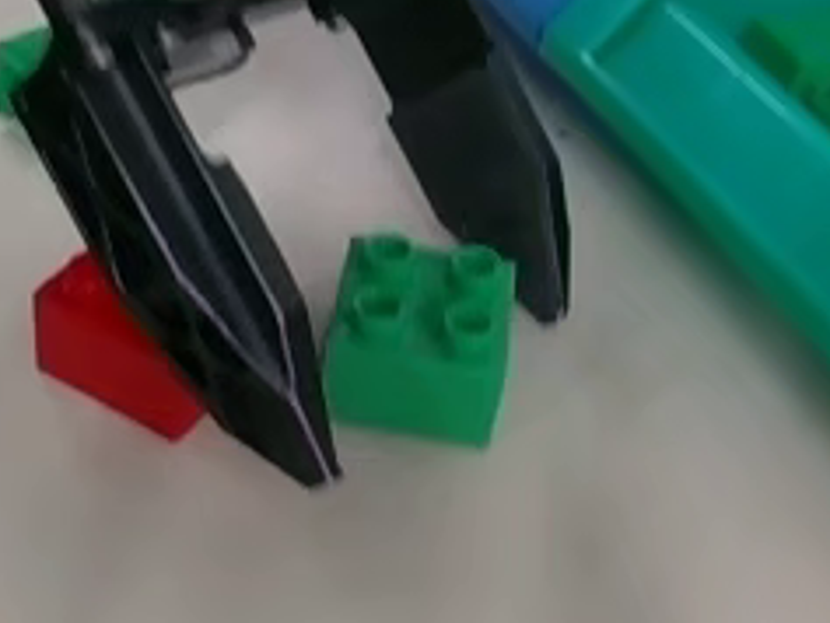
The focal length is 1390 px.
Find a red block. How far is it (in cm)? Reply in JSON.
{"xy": [113, 351], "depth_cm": 23.1}
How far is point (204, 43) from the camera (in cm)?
23.4
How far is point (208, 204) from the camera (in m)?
0.21
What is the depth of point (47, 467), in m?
0.23
